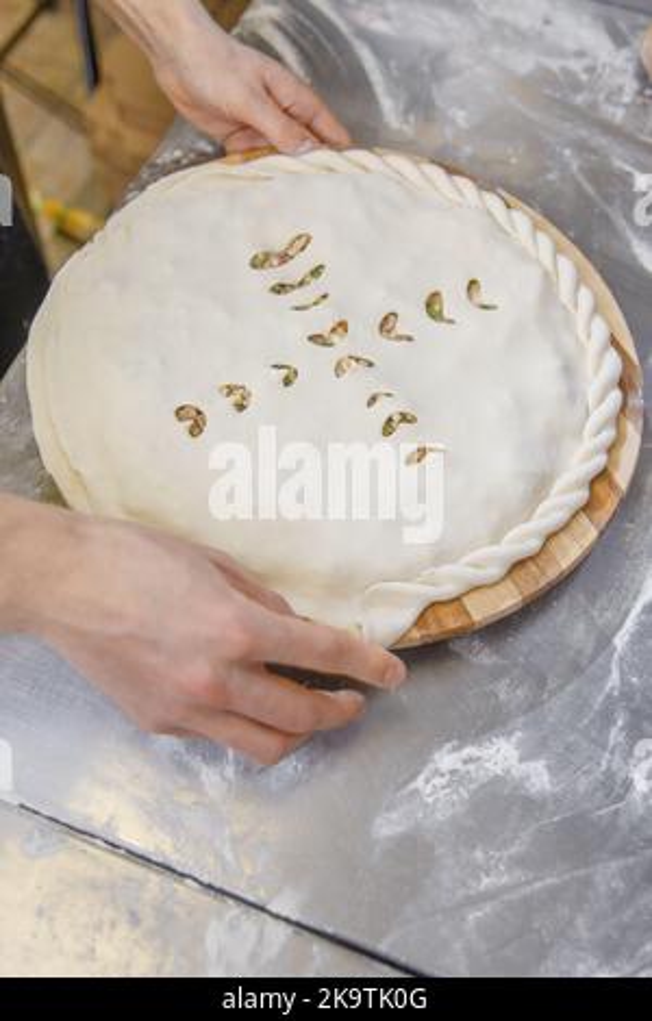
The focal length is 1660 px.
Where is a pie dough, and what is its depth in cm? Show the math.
Position in the image: (377, 285)
Endpoints: (33, 329), (616, 407)
Apparent size = √((616 − 33)² + (407 − 329)²) = 588 px
Real size ≈ 35.0 cm
Distance = focal length × real size / apparent size = 1660 × 35.0 / 588 = 98.8 cm
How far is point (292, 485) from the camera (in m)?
0.946
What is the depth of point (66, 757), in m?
0.932
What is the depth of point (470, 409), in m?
0.965
